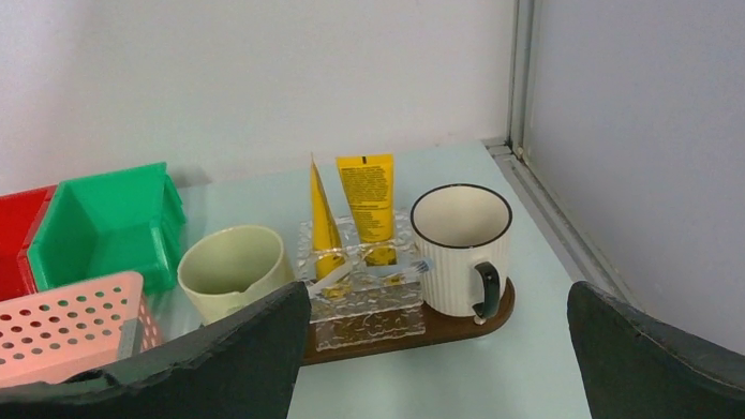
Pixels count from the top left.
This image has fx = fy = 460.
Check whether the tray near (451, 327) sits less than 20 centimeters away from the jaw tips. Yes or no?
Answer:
no
